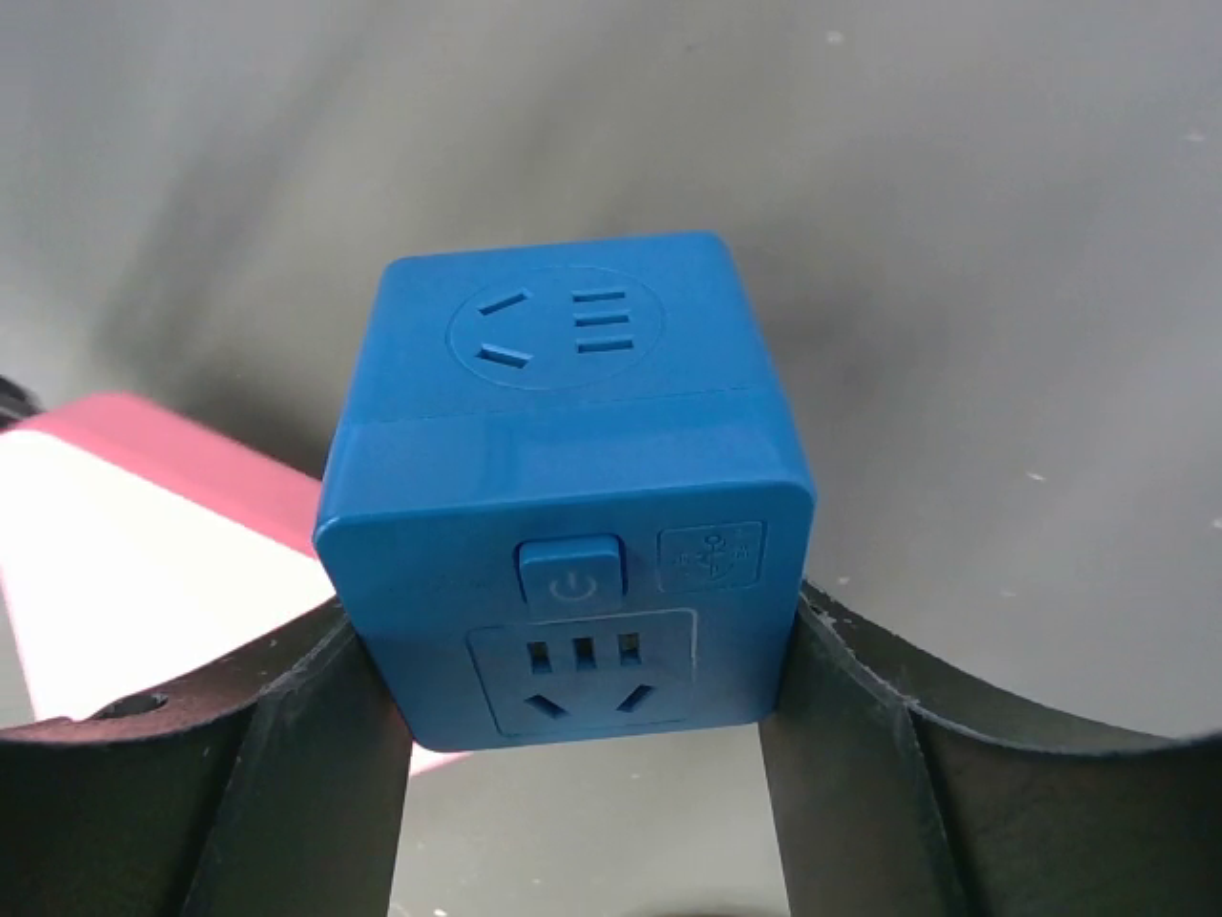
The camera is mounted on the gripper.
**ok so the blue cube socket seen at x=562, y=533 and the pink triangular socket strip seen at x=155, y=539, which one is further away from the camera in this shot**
The pink triangular socket strip

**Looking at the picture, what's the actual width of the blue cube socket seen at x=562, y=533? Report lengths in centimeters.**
5 centimeters

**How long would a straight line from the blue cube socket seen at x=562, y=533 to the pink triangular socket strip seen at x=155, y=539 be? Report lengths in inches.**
5 inches

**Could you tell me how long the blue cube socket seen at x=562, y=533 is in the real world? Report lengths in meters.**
0.08 meters

